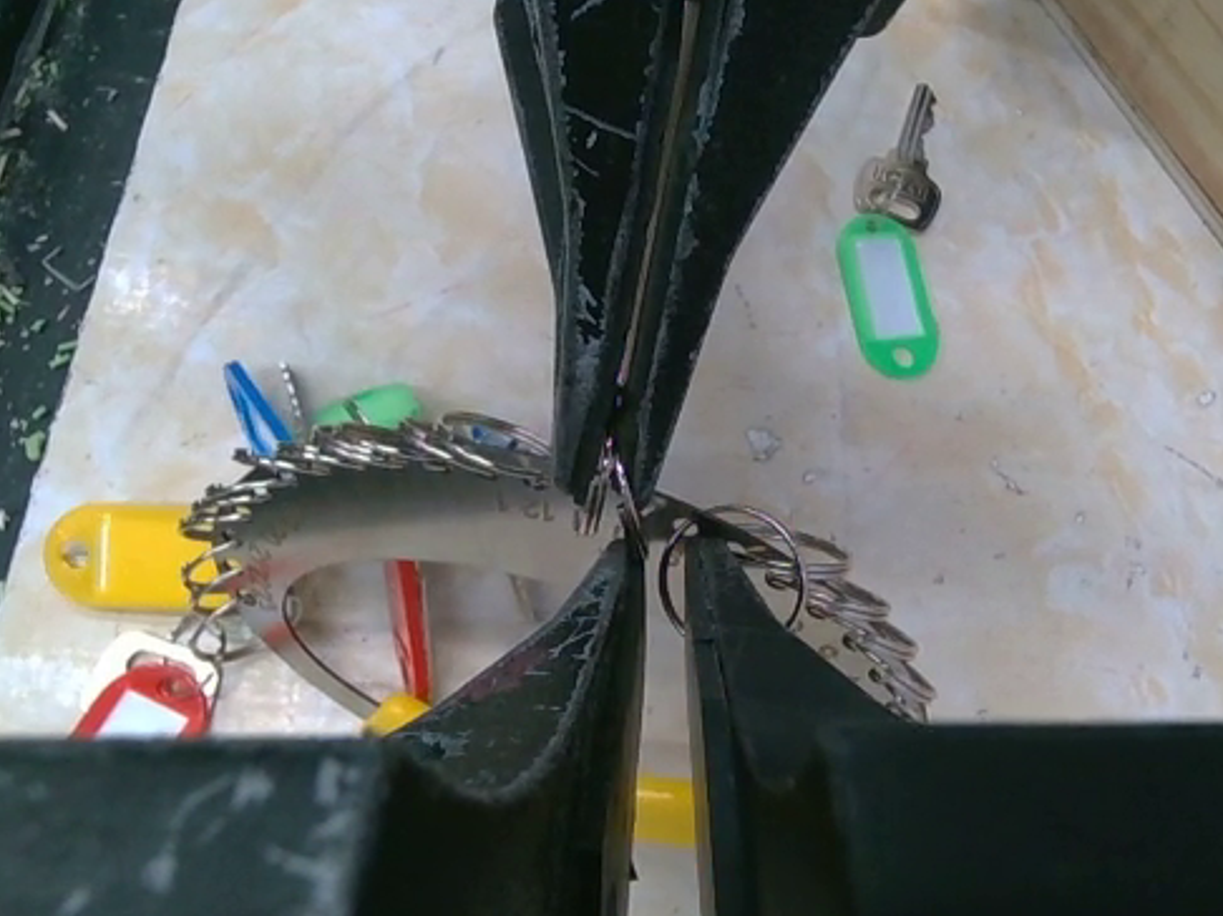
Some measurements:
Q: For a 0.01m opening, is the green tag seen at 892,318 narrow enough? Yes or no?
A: No.
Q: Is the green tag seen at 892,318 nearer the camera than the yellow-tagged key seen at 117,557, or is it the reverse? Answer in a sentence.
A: The nearer one is the yellow-tagged key.
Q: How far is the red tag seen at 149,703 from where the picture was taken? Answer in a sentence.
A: The depth is 0.202m.
